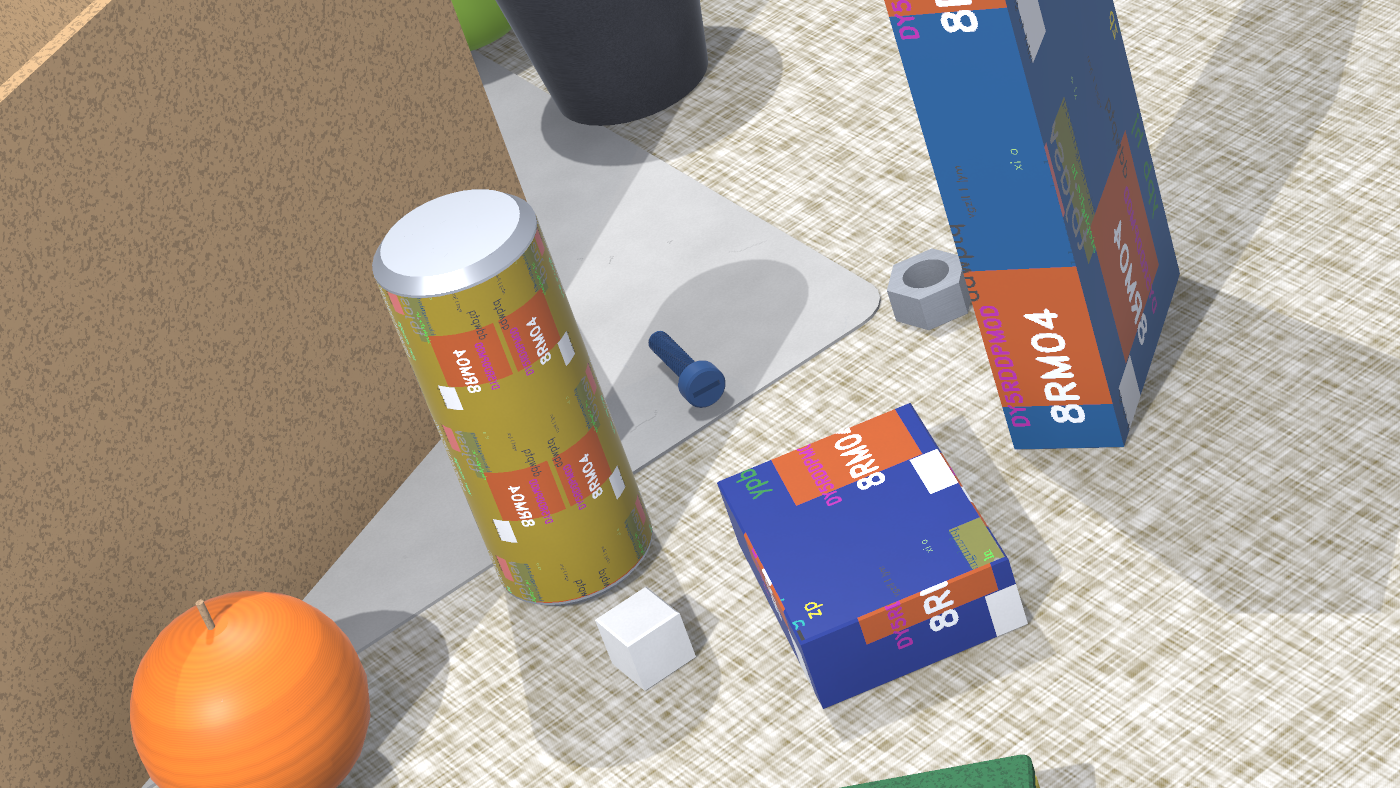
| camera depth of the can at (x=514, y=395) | 104.7 centimetres. |
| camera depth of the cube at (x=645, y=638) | 104.9 centimetres. |
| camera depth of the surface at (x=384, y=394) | 116.7 centimetres. |
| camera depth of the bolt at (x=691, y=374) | 115.8 centimetres. |
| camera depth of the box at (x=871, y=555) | 103.4 centimetres. |
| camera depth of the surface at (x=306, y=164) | 112.0 centimetres. |
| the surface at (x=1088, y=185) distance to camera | 105.9 centimetres. |
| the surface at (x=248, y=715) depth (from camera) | 101.4 centimetres. |
